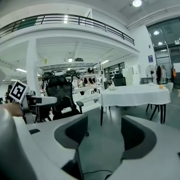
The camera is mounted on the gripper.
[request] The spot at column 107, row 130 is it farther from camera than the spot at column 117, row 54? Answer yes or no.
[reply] no
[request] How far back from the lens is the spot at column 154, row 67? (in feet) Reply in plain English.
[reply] The depth is 6.6 ft.
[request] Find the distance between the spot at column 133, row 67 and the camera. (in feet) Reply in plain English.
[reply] Somewhere near 10.4 ft.
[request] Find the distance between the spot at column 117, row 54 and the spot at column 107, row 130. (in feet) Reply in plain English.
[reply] Around 14.9 ft.
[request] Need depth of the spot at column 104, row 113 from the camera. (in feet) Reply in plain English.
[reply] Looks like 5.3 ft.
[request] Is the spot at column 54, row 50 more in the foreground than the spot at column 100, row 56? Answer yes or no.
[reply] yes
